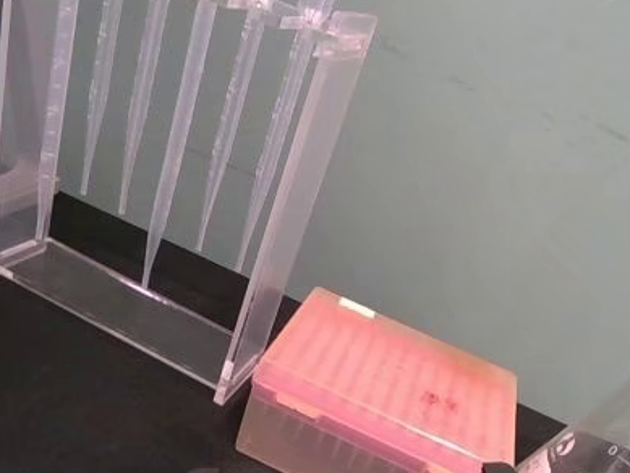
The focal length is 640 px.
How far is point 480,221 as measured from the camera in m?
0.689

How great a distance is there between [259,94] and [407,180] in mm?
185

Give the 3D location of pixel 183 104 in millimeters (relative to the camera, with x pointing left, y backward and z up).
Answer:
(59, -291, 59)

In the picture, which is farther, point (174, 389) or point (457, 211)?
point (457, 211)

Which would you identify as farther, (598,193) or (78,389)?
(598,193)

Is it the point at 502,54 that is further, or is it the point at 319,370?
the point at 502,54

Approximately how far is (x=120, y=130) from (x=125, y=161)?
496 mm

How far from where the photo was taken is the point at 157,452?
272 millimetres

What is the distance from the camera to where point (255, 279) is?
28.8 centimetres

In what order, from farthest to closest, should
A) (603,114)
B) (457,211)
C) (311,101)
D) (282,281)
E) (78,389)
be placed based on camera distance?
(457,211) → (603,114) → (282,281) → (78,389) → (311,101)

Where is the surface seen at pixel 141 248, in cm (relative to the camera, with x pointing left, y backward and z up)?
(11.3, -41.6, -0.8)

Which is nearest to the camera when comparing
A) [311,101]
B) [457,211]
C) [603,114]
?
[311,101]

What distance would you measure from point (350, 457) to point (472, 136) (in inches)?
18.07

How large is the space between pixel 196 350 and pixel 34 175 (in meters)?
0.129

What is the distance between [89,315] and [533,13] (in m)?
0.484

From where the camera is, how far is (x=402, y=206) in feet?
2.320

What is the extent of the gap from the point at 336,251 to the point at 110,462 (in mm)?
507

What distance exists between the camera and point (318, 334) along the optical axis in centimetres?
30.2

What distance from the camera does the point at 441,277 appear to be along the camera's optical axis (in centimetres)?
72.3

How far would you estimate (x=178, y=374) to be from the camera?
321 millimetres

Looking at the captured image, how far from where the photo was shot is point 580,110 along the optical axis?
0.622m

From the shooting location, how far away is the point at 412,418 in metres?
0.264

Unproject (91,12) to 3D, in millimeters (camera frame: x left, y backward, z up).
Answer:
(253, -736, 253)
